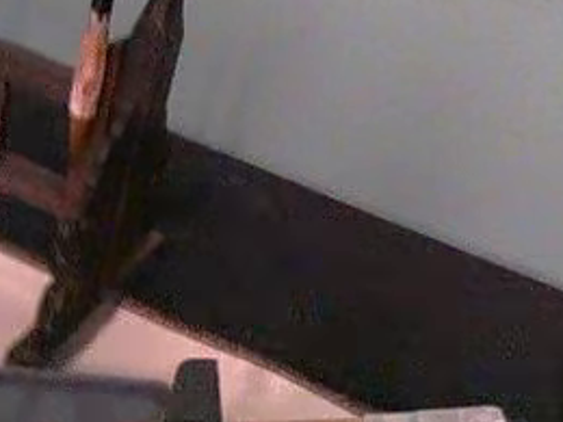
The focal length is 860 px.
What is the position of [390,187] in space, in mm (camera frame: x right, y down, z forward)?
(62, -14, 480)

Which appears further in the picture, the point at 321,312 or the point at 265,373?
the point at 321,312

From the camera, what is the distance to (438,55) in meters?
0.438

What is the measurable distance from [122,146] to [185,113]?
20.9 centimetres

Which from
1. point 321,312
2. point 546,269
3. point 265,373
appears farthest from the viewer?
point 546,269

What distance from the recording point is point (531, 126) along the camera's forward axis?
1.436 ft

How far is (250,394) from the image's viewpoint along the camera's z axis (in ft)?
1.140

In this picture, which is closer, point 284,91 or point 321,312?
point 321,312

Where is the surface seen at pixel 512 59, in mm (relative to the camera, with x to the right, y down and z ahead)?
(118, -78, 425)

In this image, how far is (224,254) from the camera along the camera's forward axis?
42.3 centimetres

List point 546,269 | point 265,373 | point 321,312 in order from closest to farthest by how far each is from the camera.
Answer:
1. point 265,373
2. point 321,312
3. point 546,269

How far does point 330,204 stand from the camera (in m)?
0.481

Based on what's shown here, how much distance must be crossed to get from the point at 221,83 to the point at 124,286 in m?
0.164

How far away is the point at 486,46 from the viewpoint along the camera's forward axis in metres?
0.427

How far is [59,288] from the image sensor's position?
0.306 metres

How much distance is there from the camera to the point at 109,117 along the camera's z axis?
0.297m

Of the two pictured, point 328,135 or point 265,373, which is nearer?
point 265,373

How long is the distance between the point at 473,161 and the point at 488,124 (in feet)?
0.076

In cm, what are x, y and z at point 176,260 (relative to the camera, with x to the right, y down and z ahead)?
(-4.8, 2.2, 40.9)

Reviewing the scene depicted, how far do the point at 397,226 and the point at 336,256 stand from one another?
0.173 ft

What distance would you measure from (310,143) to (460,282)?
0.114 m

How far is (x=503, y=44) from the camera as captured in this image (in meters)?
0.423

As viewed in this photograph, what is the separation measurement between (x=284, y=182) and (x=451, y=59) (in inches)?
4.71
